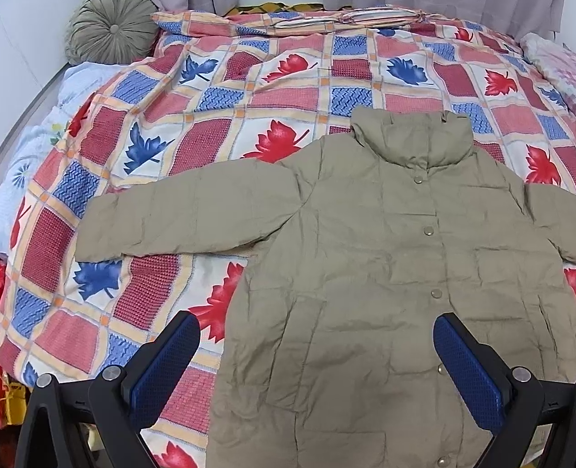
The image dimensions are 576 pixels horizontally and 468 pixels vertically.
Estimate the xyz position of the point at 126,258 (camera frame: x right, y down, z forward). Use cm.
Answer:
(-29.0, 4.3, 44.0)

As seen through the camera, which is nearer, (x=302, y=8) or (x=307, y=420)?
(x=307, y=420)

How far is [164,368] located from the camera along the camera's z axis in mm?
82

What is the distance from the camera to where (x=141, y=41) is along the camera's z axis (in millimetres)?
714

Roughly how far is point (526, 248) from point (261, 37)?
854 mm

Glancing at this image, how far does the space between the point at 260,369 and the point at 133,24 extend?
1091 mm

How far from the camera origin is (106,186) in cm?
51.1

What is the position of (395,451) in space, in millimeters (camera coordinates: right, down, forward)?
(114, 249, 229)

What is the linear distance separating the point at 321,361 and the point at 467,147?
17.50 inches

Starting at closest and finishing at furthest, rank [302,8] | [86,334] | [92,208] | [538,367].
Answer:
[538,367] → [86,334] → [92,208] → [302,8]

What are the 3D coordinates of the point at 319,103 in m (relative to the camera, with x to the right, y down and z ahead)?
(0.062, -0.279, 0.551)

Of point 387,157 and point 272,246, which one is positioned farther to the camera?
point 387,157

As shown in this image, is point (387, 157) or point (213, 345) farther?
point (387, 157)

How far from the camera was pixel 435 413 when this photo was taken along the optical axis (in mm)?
244

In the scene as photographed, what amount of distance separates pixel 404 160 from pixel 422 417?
401 millimetres

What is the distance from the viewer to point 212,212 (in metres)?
0.428

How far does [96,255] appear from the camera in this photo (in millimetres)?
438

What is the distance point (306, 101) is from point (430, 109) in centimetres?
28.3

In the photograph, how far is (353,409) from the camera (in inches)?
10.81

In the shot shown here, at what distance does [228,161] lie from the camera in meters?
0.484

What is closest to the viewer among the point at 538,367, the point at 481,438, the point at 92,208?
the point at 481,438

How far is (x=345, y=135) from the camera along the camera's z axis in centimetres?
48.4

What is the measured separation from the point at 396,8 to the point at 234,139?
72.7 cm
